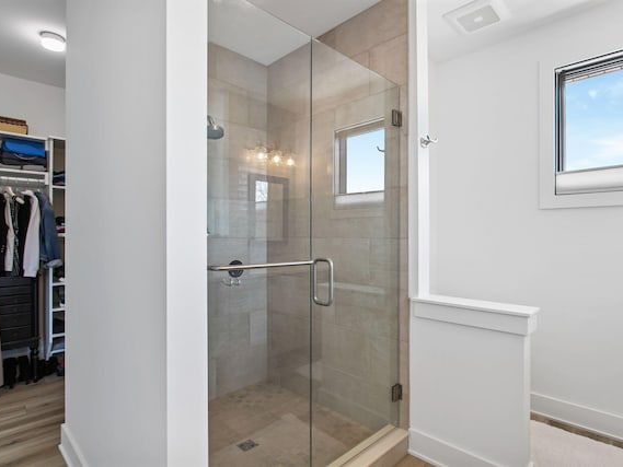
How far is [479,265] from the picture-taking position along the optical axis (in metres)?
2.68

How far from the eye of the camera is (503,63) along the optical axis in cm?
252

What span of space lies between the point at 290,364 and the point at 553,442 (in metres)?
1.60

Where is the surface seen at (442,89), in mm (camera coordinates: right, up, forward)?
(1067, 1170, 2886)

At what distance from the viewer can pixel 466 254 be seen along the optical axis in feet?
9.00

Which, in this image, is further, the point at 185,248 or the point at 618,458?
the point at 618,458

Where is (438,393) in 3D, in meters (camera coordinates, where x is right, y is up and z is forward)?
(0.66, -0.83, 1.86)

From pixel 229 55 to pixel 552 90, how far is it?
2.08 meters

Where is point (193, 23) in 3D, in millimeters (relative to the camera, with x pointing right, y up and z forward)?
(-356, 636, 1109)

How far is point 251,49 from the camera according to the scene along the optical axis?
159 cm

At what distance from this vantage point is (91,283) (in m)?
1.66

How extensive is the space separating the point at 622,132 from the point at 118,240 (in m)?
2.80

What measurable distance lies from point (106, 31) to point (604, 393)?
3.20m

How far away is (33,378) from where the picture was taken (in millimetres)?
3042

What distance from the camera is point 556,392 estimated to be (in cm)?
229

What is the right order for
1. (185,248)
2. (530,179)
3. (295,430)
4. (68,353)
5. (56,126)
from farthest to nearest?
1. (56,126)
2. (530,179)
3. (68,353)
4. (295,430)
5. (185,248)

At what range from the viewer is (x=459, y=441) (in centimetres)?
177

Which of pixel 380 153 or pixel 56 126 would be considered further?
pixel 56 126

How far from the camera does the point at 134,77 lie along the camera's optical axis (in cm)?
126

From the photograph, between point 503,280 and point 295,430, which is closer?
point 295,430

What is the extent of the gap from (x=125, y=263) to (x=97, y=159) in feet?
1.79

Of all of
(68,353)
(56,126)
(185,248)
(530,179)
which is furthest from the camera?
(56,126)

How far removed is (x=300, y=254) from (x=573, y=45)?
2.19 m
